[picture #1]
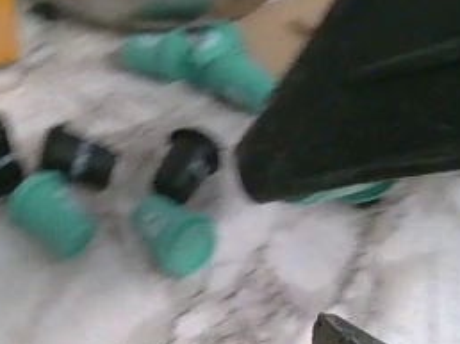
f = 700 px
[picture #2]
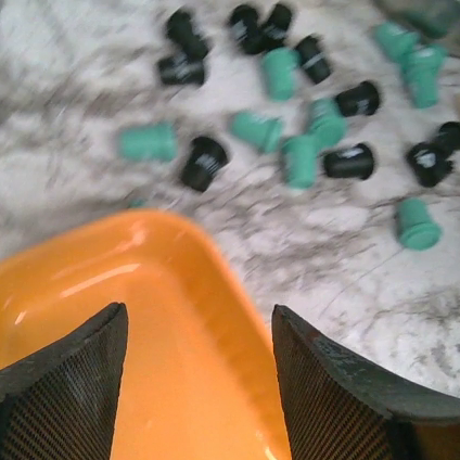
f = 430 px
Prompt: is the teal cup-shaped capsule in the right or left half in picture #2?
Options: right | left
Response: left

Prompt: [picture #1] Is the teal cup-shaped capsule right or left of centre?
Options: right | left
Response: left

